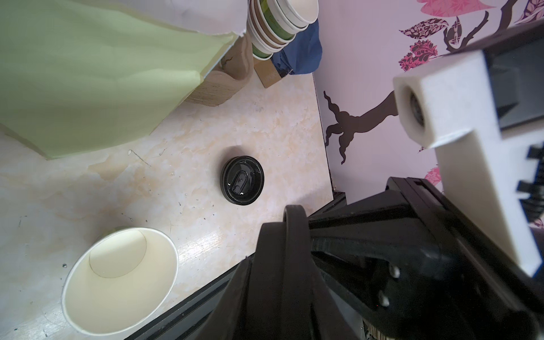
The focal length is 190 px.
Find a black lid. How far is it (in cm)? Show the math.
Position in the image: (242, 175)
Edge pixels: (237, 204), (246, 156)
Span in the image = sqrt((246 - 237)^2 + (204 - 156)^2) = 49 px
Real span ≈ 8.9 cm
Distance from the camera = focal length * real span / span in the image = 190 * 8.9 / 49 = 34.5 cm
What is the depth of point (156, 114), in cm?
18.0
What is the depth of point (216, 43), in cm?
10.4
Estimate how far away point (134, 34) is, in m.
0.08
